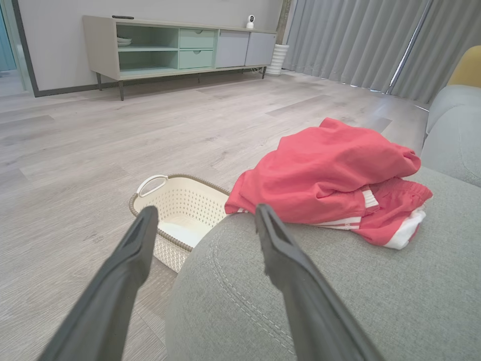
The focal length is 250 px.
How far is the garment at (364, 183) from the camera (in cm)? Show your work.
Real span ~ 19.7 cm
Edge pixels: (259, 161), (430, 198)
Span in pixels = sqrt((430 - 259)**2 + (198 - 161)**2) = 175 px
Depth = focal length * real span / span in pixels = 250 * 19.7 / 175 = 28.1 cm
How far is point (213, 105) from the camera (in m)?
1.878
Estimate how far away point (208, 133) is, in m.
1.423
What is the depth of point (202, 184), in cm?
72.3
